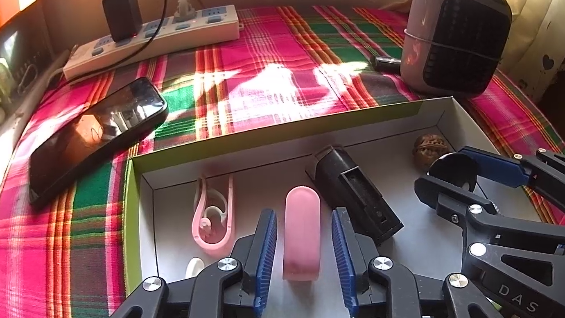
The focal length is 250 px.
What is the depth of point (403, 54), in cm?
22.5
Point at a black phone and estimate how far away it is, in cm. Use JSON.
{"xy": [129, 114], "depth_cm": 17.7}
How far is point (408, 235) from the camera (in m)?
0.143
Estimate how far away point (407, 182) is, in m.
0.167
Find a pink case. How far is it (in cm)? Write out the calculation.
Pixel: (301, 247)
Endpoints: (283, 233), (320, 234)
Size in the image = √((320 - 283)² + (234 - 233)²) = 37 px
Real size ≈ 1.8 cm
Distance from the camera = focal length · real size / size in the image = 250 · 1.8 / 37 = 12.2 cm
